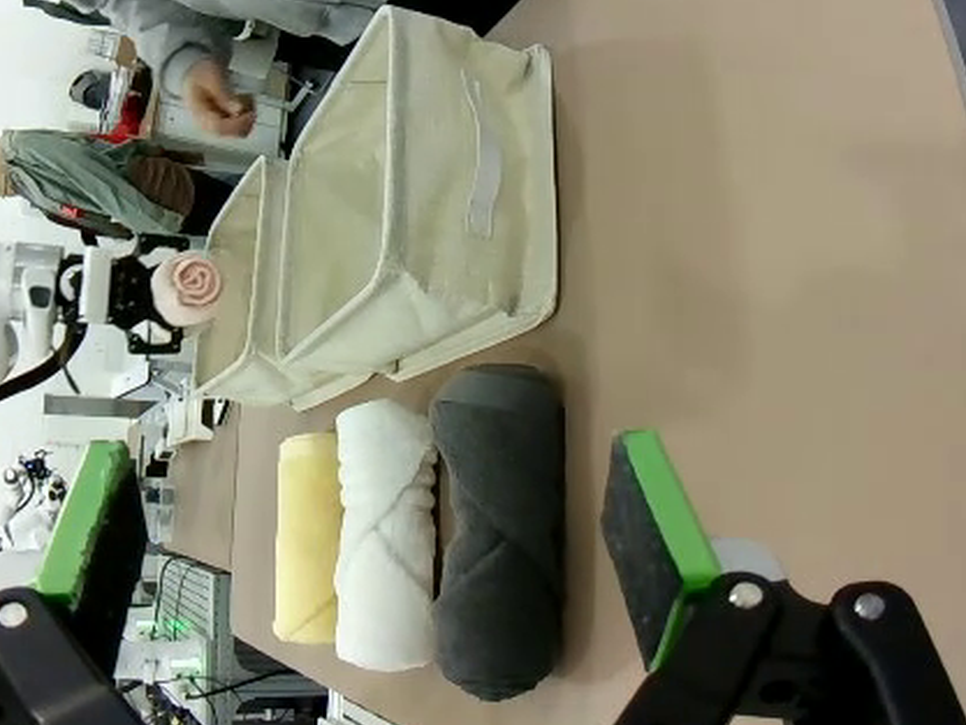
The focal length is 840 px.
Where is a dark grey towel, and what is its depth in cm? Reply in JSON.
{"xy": [496, 418], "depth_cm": 50.8}
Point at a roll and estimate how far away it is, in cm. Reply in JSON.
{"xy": [390, 536], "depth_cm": 61.7}
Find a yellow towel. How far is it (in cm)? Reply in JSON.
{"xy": [306, 545], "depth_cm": 78.7}
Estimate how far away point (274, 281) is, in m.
0.78
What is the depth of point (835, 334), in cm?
34.8
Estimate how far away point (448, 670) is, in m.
0.48
